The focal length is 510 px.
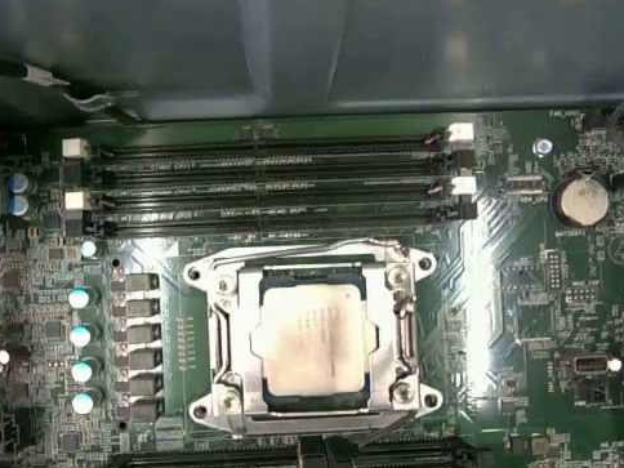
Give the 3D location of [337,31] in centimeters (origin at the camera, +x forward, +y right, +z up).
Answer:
(14.8, 0.7, 5.7)

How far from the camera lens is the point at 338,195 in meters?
0.21

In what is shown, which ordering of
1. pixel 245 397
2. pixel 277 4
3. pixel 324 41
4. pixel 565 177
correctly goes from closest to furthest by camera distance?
pixel 277 4
pixel 324 41
pixel 245 397
pixel 565 177

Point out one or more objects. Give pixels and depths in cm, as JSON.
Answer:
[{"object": "cpu", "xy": [312, 347], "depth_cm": 19.9}]

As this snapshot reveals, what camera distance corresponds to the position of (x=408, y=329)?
20.4 centimetres

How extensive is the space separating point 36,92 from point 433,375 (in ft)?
0.60

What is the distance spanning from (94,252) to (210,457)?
9.4cm

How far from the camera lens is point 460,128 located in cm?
20.0

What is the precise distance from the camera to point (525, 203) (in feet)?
0.71

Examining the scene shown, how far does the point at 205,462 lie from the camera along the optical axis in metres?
0.20

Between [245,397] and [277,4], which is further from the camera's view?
[245,397]

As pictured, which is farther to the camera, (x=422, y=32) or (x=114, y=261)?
(x=114, y=261)

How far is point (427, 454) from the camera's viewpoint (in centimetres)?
20.3

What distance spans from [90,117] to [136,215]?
0.141 feet

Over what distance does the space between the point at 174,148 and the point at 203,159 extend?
1.2 cm

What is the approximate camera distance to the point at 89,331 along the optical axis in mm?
195

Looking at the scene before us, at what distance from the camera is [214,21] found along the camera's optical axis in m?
0.14

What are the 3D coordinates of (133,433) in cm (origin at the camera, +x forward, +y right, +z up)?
(20.0, -7.2, -8.1)
